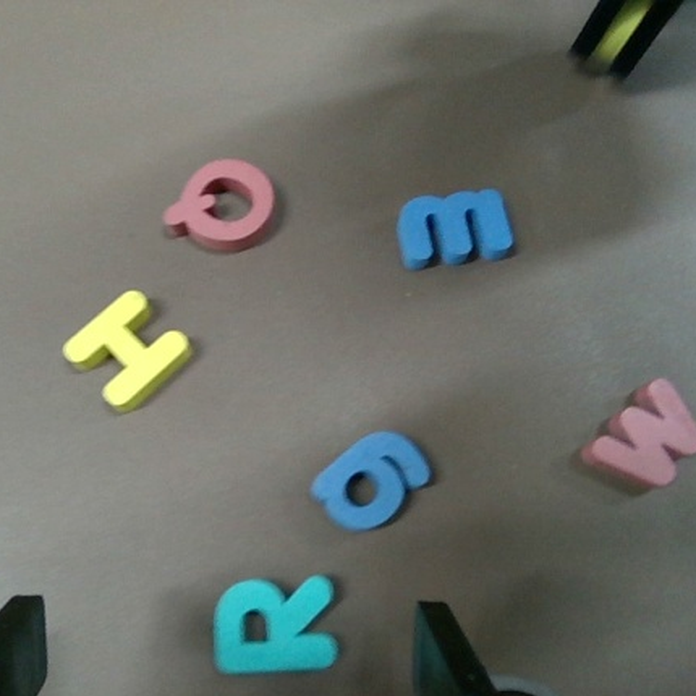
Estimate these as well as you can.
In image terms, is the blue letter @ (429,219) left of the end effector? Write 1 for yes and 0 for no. 0
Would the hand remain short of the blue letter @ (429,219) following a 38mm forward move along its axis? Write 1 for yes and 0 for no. 1
